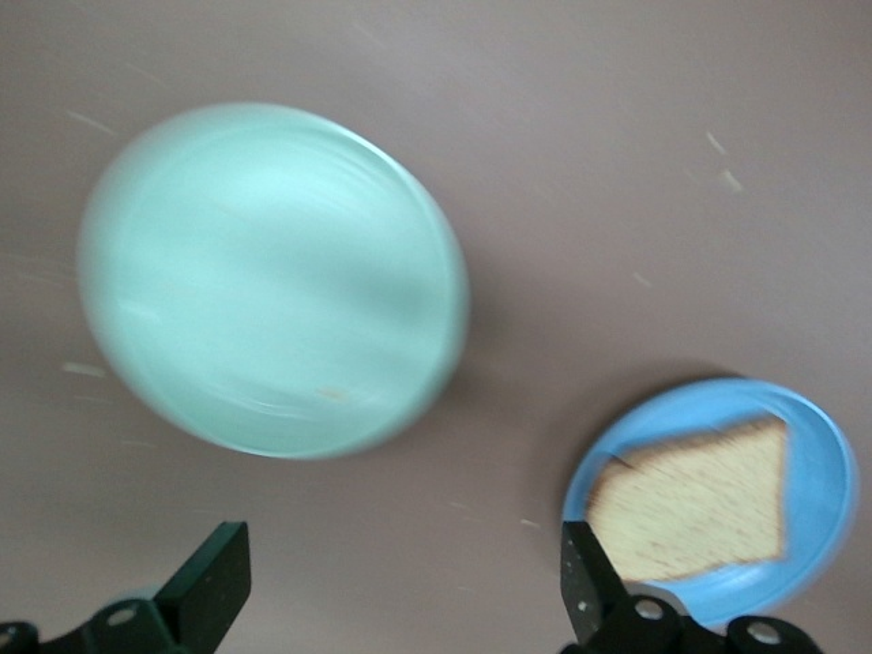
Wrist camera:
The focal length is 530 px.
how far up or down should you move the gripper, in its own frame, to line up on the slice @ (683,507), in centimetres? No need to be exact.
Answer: Down by 7 centimetres
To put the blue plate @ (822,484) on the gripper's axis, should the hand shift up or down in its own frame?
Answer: Down
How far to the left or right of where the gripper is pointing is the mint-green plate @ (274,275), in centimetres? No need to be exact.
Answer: Left by 9 centimetres
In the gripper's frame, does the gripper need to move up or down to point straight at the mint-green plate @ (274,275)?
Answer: Up
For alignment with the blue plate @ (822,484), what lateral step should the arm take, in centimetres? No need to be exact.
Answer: Right by 28 centimetres
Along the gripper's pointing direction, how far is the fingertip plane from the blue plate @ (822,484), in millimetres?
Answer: 197 millimetres
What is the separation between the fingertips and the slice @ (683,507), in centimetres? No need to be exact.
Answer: 26 centimetres
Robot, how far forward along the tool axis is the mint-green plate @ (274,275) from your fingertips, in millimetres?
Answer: 154 millimetres
